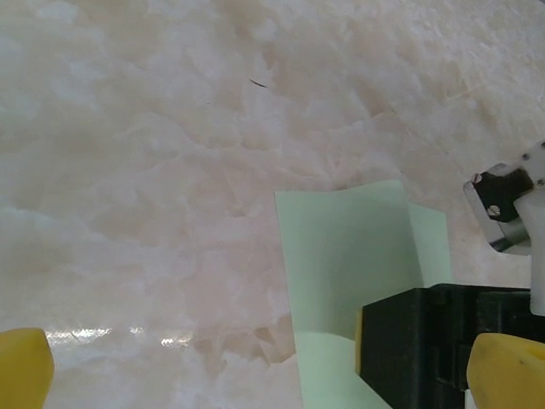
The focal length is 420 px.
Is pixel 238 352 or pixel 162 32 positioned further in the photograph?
pixel 162 32

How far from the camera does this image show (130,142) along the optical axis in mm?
221

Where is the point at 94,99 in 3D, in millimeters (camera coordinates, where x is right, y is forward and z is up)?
(-93, 216, 55)

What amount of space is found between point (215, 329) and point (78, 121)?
0.129m

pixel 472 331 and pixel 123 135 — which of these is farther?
pixel 123 135

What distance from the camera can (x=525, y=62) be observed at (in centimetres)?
51.2

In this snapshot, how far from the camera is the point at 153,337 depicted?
20.5 cm

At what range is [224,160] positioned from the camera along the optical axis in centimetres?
25.0

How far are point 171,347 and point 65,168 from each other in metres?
0.102

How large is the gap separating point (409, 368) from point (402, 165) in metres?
0.189

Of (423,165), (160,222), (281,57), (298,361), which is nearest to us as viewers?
(160,222)

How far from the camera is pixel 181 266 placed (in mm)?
221

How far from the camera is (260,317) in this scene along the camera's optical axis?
23.9cm

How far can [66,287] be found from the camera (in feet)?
0.621

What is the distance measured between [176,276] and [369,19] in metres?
0.279

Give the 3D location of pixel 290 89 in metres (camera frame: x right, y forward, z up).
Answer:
(0.013, 0.293, 0.080)

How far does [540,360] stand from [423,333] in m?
0.115

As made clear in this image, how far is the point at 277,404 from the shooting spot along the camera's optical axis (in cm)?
23.2

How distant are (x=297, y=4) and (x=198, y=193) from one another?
0.581ft

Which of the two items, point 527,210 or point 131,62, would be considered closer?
point 527,210

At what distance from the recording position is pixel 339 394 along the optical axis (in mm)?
255

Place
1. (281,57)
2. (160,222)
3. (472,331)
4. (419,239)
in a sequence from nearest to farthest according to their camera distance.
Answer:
(472,331) < (160,222) < (281,57) < (419,239)

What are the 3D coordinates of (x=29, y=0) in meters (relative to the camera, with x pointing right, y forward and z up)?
(-0.126, 0.209, 0.105)
